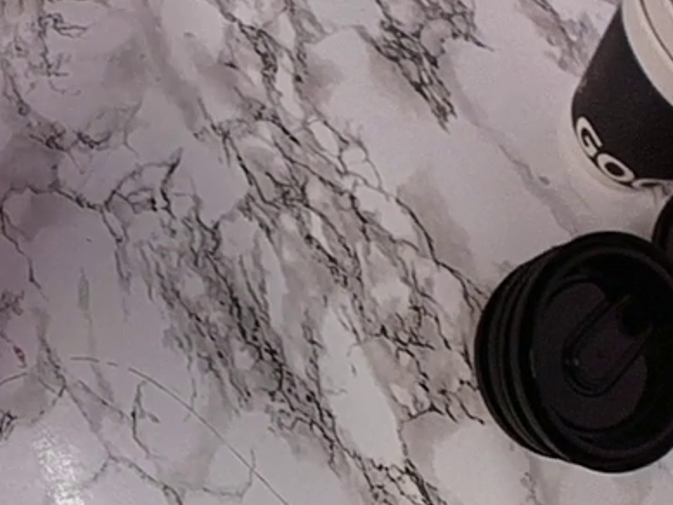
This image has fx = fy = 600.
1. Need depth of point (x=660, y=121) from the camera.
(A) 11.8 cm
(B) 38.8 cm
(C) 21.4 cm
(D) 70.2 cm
C
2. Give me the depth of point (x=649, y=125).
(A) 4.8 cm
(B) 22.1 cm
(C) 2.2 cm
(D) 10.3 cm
B
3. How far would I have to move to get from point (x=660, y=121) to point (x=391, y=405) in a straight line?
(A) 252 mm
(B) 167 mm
B
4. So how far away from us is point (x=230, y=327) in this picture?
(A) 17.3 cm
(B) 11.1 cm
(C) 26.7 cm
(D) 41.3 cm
C
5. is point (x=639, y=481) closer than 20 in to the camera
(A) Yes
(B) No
A
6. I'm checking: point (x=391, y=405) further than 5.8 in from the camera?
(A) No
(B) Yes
B
